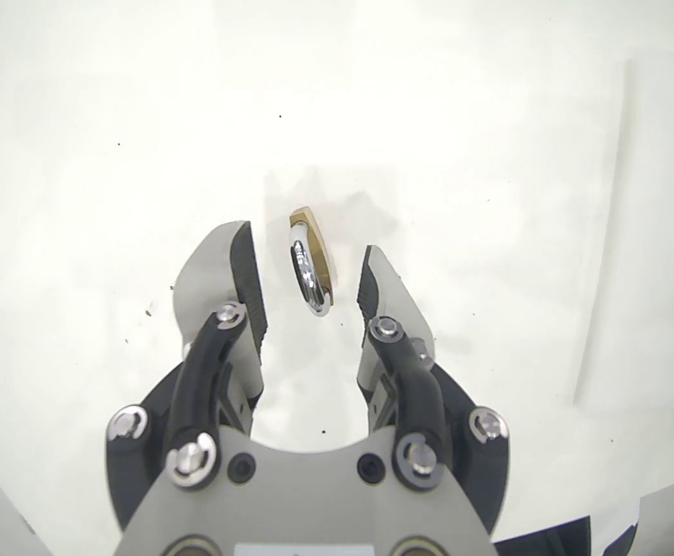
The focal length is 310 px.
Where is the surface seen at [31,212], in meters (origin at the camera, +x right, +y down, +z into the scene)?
(-0.177, -0.037, 0.156)

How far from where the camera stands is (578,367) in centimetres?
19.4

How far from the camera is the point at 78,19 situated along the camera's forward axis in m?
0.13

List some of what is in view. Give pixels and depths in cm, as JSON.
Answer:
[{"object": "white worktop", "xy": [428, 76], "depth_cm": 14.3}, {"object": "brass lock", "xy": [312, 267], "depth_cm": 10.9}]

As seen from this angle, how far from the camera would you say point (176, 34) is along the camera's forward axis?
133 mm

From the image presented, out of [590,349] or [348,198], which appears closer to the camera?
[348,198]

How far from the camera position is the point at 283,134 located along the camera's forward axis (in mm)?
149

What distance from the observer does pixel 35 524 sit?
24.1cm

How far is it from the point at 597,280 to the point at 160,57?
262mm

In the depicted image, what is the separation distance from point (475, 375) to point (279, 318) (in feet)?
0.40

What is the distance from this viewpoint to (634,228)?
167mm

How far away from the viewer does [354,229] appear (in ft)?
0.54

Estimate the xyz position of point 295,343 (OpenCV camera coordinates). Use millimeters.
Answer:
(-25, 39, 185)

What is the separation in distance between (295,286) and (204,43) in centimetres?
13.2

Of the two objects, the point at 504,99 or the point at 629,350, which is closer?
the point at 504,99

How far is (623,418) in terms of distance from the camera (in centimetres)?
20.7

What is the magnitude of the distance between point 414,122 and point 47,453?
339mm
